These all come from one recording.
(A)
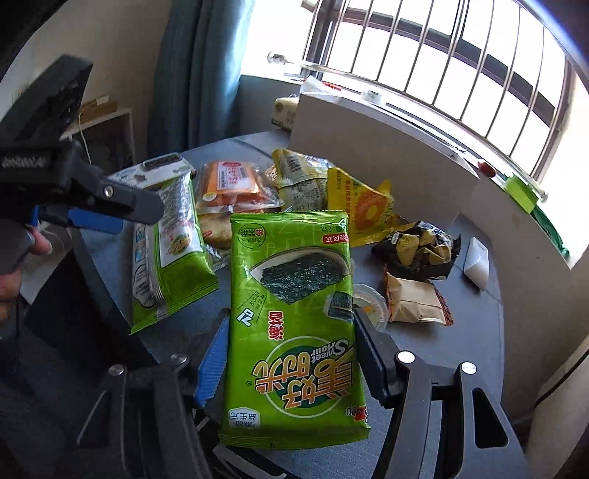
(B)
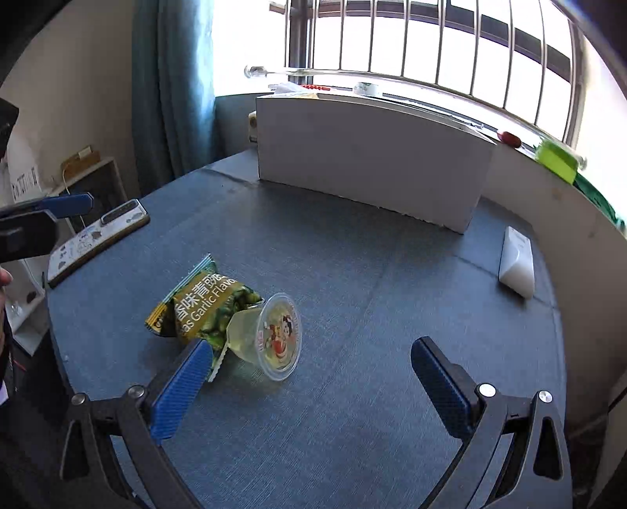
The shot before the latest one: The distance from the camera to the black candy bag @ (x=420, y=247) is 20.5cm.
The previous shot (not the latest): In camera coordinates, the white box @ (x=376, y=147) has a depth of 28.0cm.
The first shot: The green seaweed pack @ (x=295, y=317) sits 10.2cm from the camera.
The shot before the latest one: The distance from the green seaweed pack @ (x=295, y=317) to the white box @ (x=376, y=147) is 28.1cm.
